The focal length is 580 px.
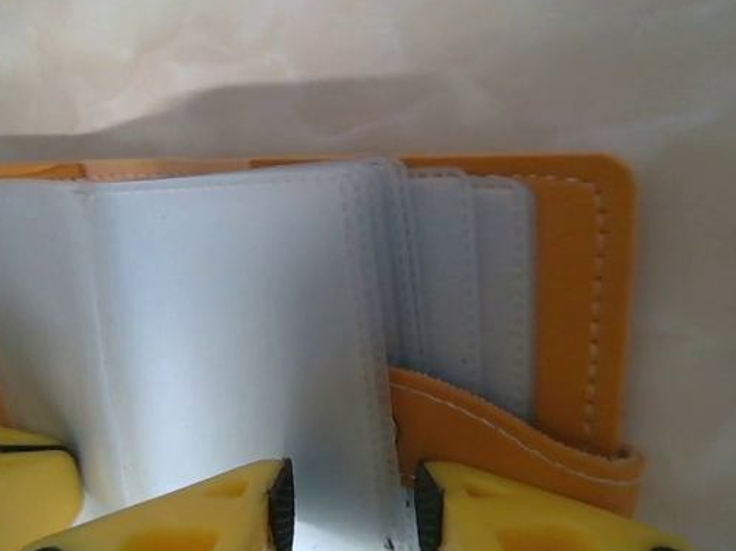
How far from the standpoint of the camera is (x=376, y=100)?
0.292 ft

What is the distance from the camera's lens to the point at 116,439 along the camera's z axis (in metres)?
0.122

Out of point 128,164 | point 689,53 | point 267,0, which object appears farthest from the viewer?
point 128,164

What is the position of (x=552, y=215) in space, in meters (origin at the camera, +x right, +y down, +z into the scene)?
(0.024, -0.008, 0.076)

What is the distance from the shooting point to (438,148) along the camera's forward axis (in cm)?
8.6

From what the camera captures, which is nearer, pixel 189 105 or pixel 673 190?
pixel 673 190

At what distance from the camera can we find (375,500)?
0.091m

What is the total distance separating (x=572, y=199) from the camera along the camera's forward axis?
0.074m

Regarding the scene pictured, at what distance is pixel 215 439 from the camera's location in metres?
0.105

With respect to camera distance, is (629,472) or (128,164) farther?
(128,164)

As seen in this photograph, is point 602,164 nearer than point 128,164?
Yes

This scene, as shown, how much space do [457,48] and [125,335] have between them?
0.079 m

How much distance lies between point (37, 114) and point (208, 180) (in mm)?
65

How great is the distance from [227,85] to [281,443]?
0.207 feet

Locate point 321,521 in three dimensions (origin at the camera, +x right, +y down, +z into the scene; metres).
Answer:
(-0.008, 0.042, 0.098)

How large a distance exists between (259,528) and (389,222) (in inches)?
1.70

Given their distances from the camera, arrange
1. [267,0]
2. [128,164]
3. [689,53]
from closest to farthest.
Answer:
[689,53] < [267,0] < [128,164]

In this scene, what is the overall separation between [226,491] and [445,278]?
4.3 cm

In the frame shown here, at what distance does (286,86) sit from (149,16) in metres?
0.033

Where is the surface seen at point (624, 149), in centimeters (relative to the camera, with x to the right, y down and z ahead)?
(3.3, -1.6, 7.5)

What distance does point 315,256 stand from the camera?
83 mm

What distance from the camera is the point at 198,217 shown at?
0.091 metres

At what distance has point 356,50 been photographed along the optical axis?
0.089 metres
